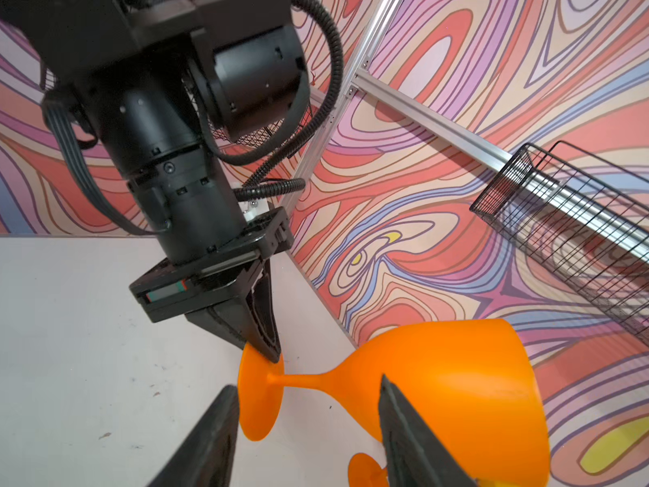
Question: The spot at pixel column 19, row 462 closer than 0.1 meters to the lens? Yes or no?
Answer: No

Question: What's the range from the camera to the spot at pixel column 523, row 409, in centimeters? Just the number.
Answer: 13.2

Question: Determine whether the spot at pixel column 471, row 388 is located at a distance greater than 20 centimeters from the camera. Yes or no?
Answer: No

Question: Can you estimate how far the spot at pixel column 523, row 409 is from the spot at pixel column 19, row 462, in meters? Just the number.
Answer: 0.421

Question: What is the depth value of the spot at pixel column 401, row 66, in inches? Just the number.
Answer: 24.6

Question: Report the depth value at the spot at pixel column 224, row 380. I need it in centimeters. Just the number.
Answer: 41.1

